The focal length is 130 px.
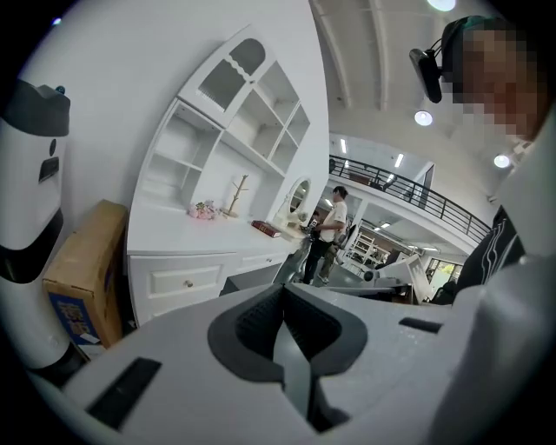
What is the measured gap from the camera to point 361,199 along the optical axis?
3.713m

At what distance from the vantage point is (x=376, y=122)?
341.6cm

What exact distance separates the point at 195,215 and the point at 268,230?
0.529 meters

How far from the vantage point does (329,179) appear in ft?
13.851

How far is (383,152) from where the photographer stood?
4022 mm

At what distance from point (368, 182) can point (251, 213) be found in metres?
4.326

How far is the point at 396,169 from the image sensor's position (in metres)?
3.984

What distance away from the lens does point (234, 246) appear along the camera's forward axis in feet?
1.887

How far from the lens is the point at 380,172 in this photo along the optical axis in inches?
145.29

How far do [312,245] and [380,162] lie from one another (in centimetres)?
516.3

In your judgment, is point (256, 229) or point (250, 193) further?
point (250, 193)

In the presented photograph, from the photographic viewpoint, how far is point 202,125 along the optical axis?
1.926 ft

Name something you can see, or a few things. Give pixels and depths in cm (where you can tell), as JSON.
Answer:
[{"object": "white hutch", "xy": [234, 130]}, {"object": "closed drawer", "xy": [186, 281], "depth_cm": 38.8}]

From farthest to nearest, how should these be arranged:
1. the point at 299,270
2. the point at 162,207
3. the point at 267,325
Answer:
the point at 299,270, the point at 162,207, the point at 267,325

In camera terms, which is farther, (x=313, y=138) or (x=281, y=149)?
(x=313, y=138)

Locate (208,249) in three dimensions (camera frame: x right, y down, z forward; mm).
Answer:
(-255, 104, 440)

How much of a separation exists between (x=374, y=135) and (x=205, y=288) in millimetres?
5873

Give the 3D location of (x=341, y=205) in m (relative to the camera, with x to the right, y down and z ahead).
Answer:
(0.777, -0.195, 1.529)
